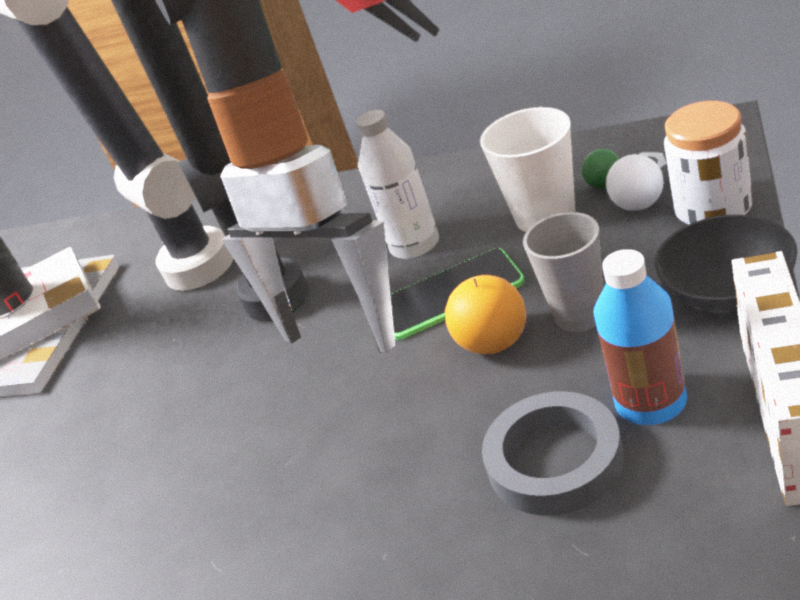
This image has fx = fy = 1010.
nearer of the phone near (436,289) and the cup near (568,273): The cup
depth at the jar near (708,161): 36.4 inches
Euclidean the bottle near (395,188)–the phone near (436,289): 4.5 inches
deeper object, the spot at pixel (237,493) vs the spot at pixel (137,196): The spot at pixel (137,196)
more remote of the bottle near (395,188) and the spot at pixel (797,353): The bottle near (395,188)
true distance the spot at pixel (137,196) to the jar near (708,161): 23.4 inches
